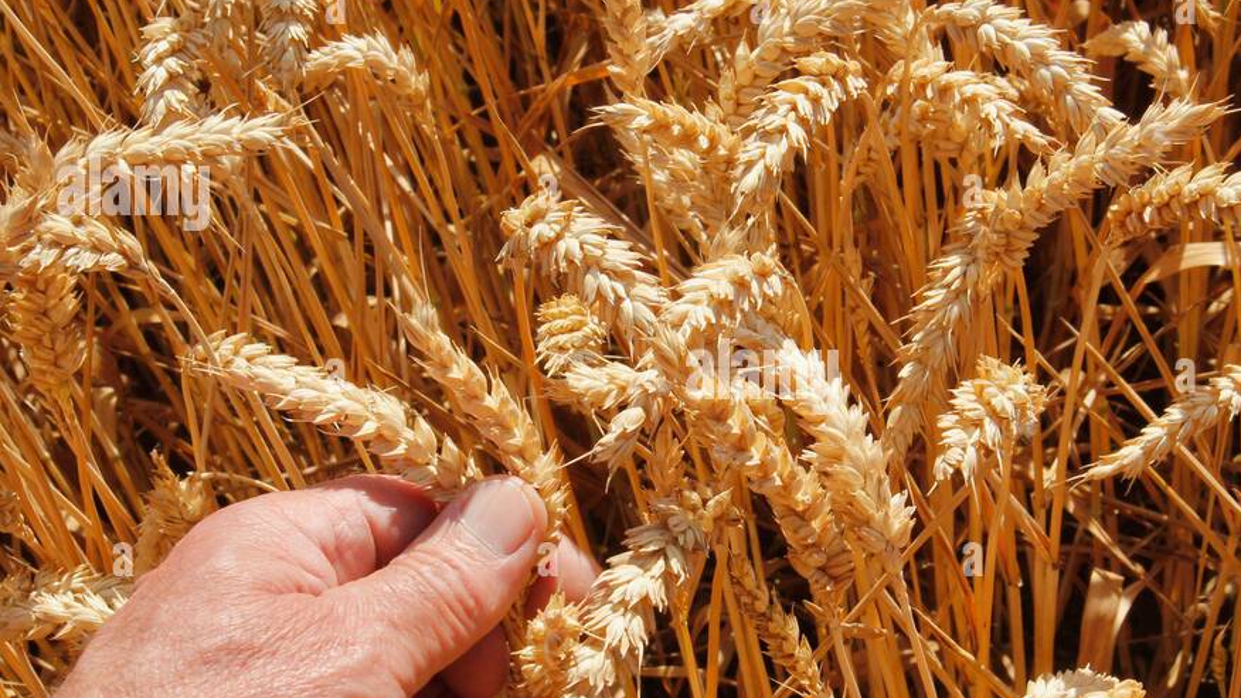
how far away is the wheat ear at 340,409 from the camera in this shot
In mm, please.
Answer: 489mm.
What's the z-distance of the point at 262,680 from the camera? In mm, please.
Answer: 525mm.
Roughly how far is the point at 818,538 from the wheat ear at 340,409 in the actual scene? In mm, please.
Answer: 127mm.
